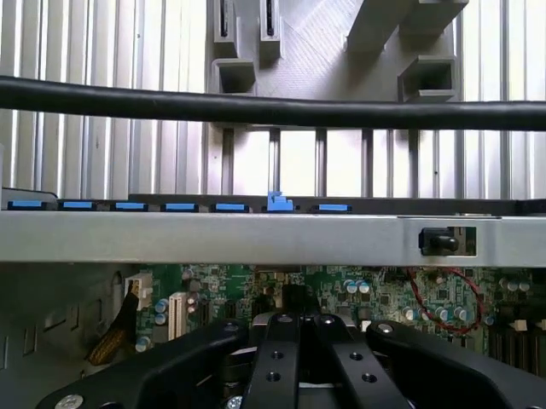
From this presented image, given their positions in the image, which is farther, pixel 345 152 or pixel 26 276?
pixel 345 152

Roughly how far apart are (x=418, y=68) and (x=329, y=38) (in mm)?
78

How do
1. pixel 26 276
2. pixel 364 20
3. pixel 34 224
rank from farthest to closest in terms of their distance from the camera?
pixel 364 20
pixel 26 276
pixel 34 224

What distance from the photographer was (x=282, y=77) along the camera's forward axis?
27.9 centimetres

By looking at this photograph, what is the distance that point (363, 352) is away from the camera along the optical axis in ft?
0.29

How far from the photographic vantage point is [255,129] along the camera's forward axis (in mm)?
284

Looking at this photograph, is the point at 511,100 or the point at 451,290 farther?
the point at 511,100

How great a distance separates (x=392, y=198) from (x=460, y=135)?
0.09m

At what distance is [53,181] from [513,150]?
0.39m

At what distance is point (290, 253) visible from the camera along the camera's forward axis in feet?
0.36

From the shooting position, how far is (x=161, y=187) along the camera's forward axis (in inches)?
11.01

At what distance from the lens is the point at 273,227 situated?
0.11 m

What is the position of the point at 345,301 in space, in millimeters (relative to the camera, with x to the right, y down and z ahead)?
(57, 72, 261)

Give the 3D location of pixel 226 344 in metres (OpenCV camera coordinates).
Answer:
(-0.014, 0.041, 0.101)

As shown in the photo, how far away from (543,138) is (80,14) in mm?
415

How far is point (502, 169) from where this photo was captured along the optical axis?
0.29 metres

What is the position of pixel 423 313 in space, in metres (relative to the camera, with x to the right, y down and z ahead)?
(0.115, 0.080, 0.254)

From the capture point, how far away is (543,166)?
287mm

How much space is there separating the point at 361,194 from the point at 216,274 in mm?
136

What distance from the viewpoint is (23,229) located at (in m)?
0.11

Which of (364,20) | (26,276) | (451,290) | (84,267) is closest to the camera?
(26,276)

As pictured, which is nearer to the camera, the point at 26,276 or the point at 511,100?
the point at 26,276

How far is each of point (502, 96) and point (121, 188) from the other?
0.34 meters
